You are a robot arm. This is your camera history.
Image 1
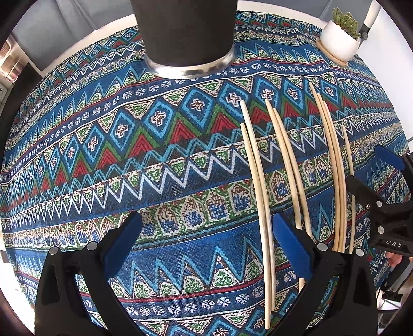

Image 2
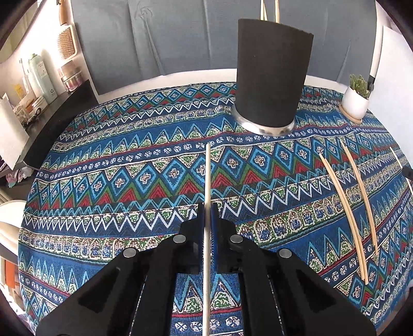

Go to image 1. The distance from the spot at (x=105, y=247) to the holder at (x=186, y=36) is one hundred sixty-eight millimetres.
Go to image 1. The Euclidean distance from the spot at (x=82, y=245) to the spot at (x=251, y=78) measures two hundred forty-three millimetres.
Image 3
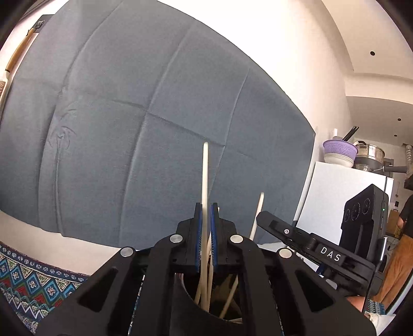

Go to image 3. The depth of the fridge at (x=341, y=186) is five hundred ninety-six millimetres.
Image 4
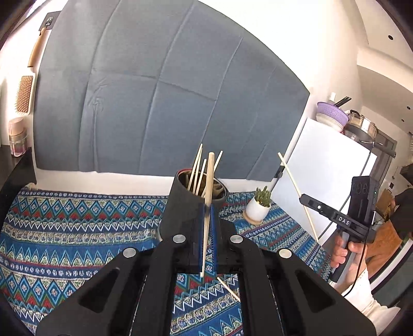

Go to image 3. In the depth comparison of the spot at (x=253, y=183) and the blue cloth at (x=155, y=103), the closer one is the blue cloth at (x=155, y=103).
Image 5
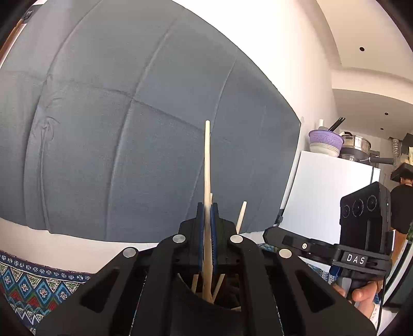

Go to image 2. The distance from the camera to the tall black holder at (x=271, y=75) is one hundred sixty-one millimetres.
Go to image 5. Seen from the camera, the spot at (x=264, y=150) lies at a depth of five hundred fifty-eight millimetres.
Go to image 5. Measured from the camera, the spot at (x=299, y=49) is six hundred thirty-six millimetres away.
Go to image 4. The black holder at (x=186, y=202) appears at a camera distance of two hundred fifty-nine millimetres.
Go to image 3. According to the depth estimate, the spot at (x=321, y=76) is seven hundred sixteen millimetres from the camera.
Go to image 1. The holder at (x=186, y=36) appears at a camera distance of one hundred five millimetres.
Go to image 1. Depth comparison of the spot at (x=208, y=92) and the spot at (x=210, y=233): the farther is the spot at (x=208, y=92).
